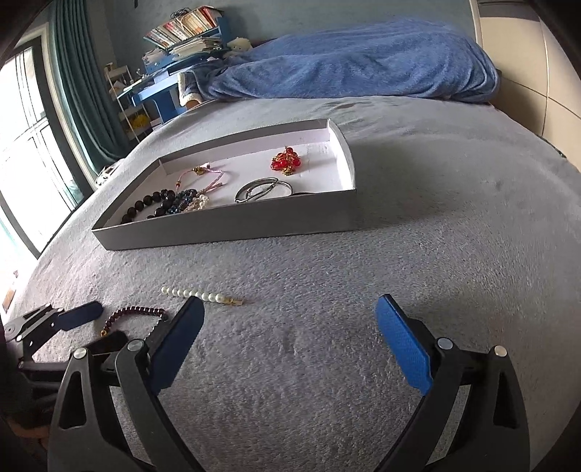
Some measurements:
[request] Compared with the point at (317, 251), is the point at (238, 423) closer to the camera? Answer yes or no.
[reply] yes
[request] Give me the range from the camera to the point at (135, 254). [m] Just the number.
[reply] 0.198
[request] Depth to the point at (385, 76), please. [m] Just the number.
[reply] 0.589
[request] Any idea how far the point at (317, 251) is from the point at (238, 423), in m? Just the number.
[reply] 0.122
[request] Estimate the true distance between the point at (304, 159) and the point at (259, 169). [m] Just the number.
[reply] 0.057
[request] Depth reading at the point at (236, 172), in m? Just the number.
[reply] 0.276
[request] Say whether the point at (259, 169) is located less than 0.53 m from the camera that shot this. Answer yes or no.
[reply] yes
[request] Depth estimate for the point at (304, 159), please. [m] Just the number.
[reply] 0.262
